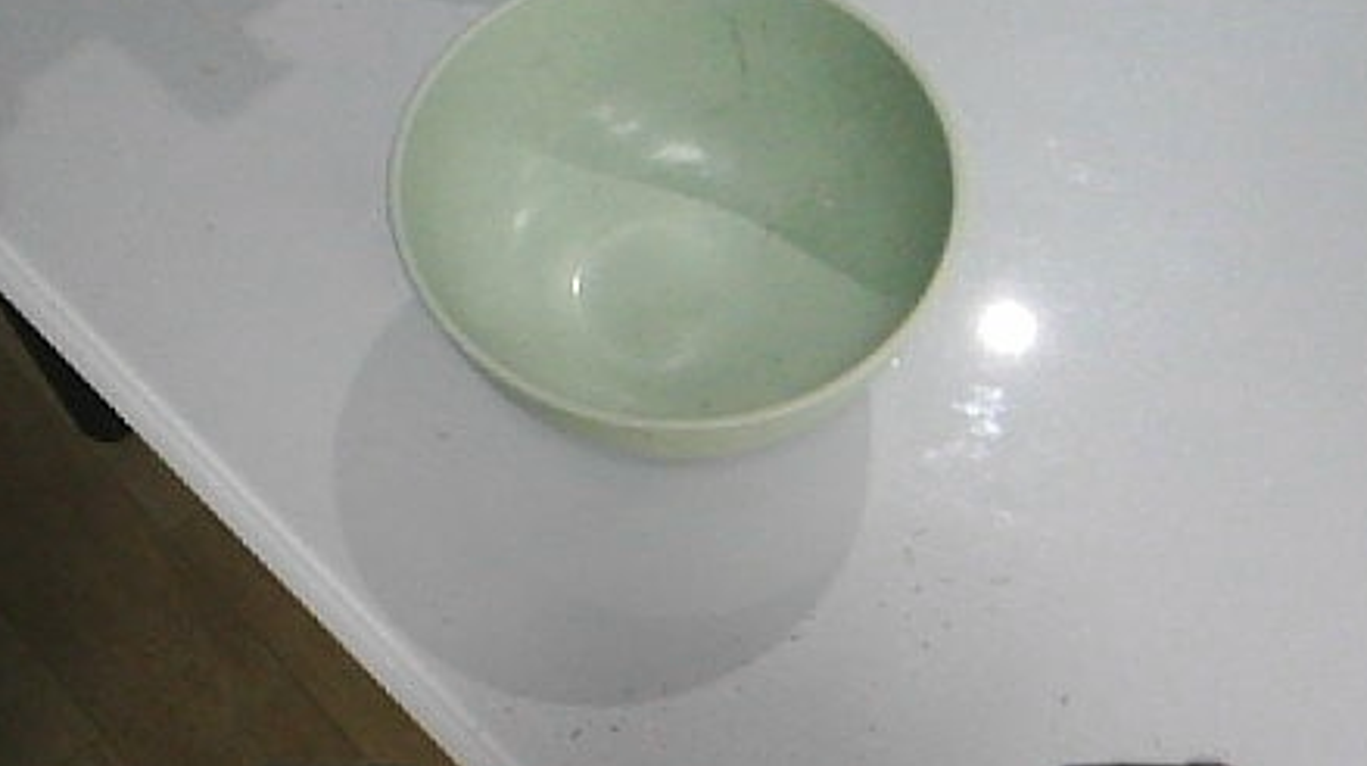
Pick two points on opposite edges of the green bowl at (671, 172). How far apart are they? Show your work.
Physical size: about 12.4 cm
Edges: (453, 49), (891, 341)
Size in pixels = sqrt((891 - 453)^2 + (341 - 49)^2) = 526 px
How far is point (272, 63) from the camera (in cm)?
44.1
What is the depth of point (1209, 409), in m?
0.40
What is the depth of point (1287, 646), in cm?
37.5
